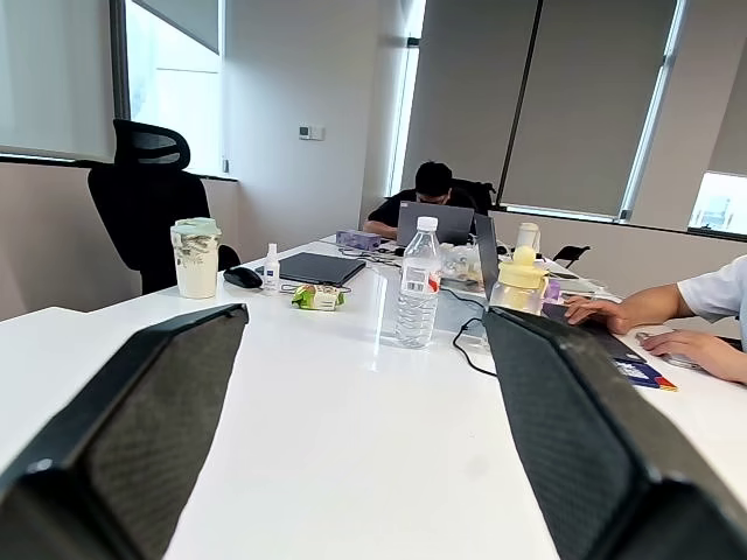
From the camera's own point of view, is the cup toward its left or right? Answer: Left.
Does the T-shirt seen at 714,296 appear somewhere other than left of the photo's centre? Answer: Yes.
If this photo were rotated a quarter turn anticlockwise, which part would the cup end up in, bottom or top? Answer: Bottom.
